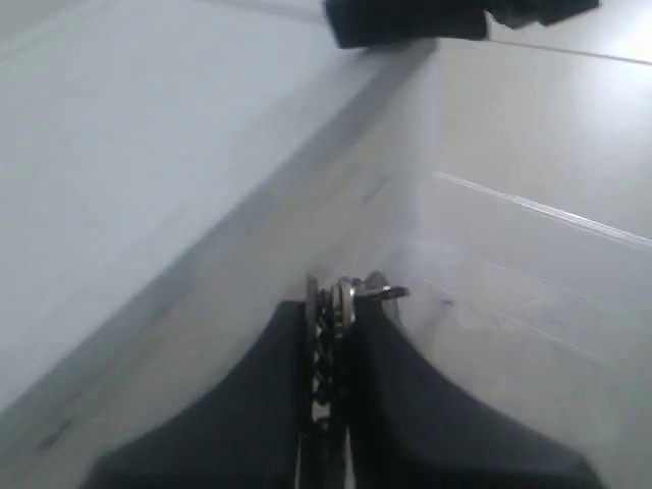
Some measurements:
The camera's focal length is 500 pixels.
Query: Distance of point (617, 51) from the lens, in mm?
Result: approximately 654 millimeters
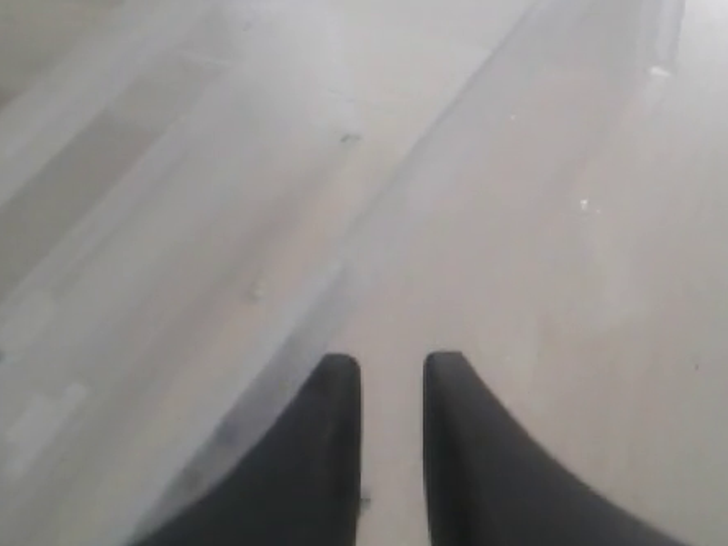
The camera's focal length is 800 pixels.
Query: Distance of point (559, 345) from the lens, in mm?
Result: approximately 257 millimeters
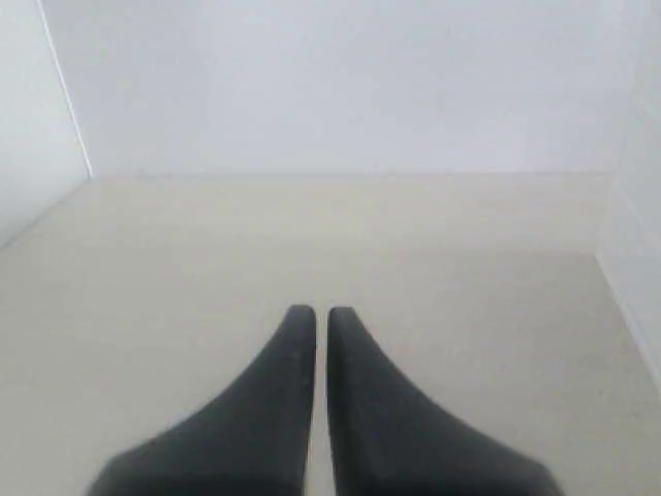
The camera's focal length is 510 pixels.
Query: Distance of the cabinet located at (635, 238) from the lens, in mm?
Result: approximately 409 millimeters
